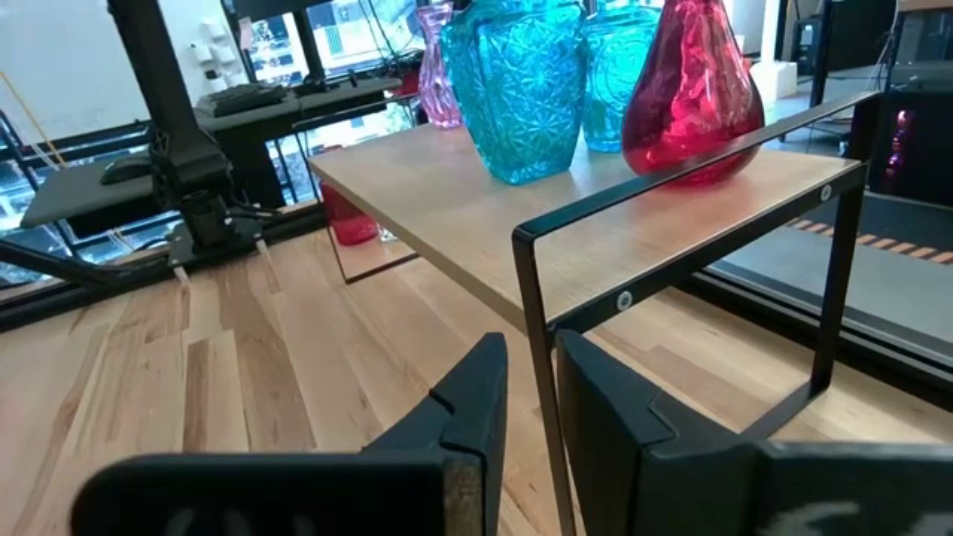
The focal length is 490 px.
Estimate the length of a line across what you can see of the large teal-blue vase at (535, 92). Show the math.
Real span ≈ 7.5 cm
Endpoints: (454, 92), (582, 92)
Apparent span = 582 - 454 = 128 px
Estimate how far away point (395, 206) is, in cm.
30.4
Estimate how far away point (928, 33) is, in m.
2.156
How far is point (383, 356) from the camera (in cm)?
41.5
